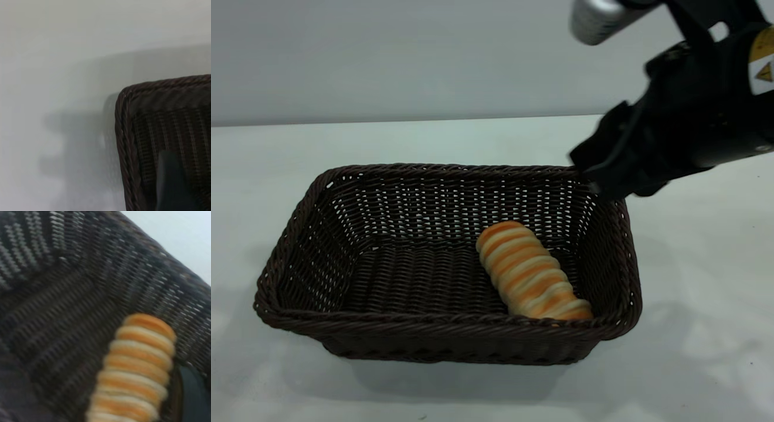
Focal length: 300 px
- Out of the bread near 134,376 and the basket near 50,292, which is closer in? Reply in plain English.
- The bread is closest.
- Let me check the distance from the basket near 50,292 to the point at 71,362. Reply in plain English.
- They're about 0.088 m apart.
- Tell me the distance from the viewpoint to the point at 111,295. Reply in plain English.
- That's 0.338 m.
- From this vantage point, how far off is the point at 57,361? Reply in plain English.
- 0.308 m from the camera.
